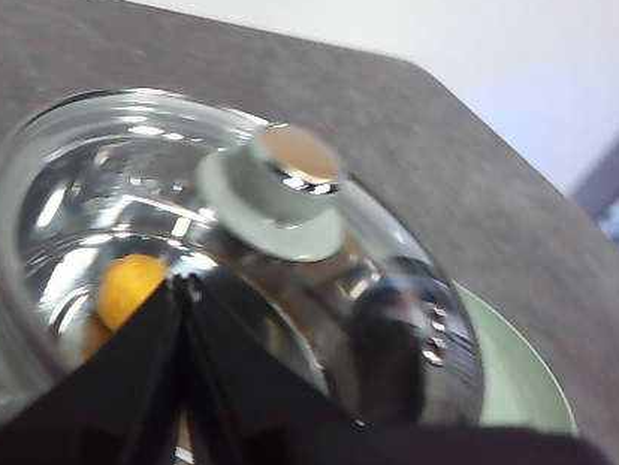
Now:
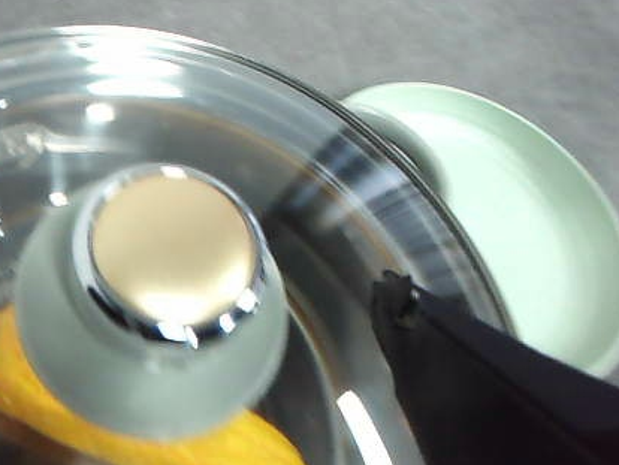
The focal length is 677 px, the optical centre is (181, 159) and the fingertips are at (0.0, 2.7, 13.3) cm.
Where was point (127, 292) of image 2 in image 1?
[282, 163]
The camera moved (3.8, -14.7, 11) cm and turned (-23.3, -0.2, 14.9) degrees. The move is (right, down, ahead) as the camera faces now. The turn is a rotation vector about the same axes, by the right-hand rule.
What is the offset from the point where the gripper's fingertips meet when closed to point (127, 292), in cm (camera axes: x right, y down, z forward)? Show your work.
Same point in image 1: (282, 163)
Lens distortion: small
Without the rotation = (282, 163) rotated by (23.3, 0.2, -14.9) degrees = (253, -155)
Parallax in y = -155 - 292 = -447 px
Pixels from centre = -155 - 159 = -314 px
Depth = (focal length * move down - pixels from centre * move ahead) / parallax = (677 * (-14.7) - (-314) * 11) / (-447) = (-9951.9 - (-3454)) / (-447) = -6497.9 / (-447) = 14.5 cm
Right of the camera = (x - centre x) * depth / focal length = (127 - 181) * 14.5 / 677 = -1.2 cm
Down from the camera = (y - centre y) * depth / focal length = (292 - 159) * 14.5 / 677 = 2.8 cm
Offset = (right, down, depth) - fingertips = (-1.2, 2.8, 14.5) - (0.0, 2.7, 13.3) = (-1.2, 0.1, 1.2) cm
Between the fingers? maybe
